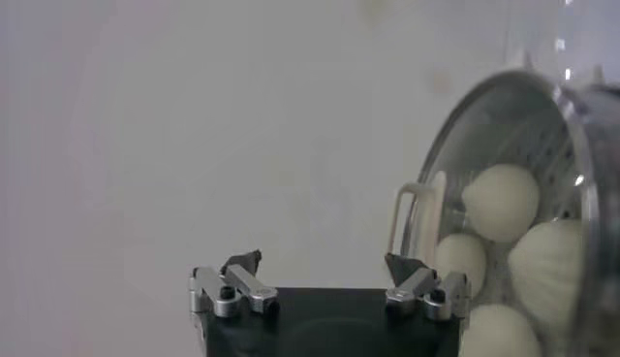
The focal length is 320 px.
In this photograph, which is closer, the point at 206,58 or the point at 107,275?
the point at 107,275

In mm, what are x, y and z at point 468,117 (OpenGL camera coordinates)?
(176, 69, -355)

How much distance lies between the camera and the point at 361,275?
23.77 inches

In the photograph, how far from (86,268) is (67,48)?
0.456m

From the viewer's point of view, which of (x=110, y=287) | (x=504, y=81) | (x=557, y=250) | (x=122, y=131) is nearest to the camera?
(x=557, y=250)

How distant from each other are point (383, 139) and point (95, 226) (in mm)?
589

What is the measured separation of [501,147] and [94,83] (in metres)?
0.747

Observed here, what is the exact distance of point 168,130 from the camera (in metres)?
0.649

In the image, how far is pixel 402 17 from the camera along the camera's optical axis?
0.714 meters

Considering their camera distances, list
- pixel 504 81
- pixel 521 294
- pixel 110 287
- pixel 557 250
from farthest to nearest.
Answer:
pixel 110 287
pixel 504 81
pixel 521 294
pixel 557 250

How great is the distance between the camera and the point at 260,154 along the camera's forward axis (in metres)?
0.649

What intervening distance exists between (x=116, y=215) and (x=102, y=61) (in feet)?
1.084

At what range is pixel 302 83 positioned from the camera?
68.2 cm

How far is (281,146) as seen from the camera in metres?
0.654

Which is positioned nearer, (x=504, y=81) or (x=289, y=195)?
(x=504, y=81)

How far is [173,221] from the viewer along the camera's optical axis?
61.4cm

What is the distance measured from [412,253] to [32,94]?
0.781m

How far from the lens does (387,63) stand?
0.693m

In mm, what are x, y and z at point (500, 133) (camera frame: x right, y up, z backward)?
(204, 50, -343)

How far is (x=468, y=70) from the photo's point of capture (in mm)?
688

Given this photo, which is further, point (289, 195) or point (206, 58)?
point (206, 58)

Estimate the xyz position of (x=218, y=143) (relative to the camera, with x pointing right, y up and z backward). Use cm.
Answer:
(-19.0, 7.5, -65.1)

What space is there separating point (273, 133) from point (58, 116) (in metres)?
0.435
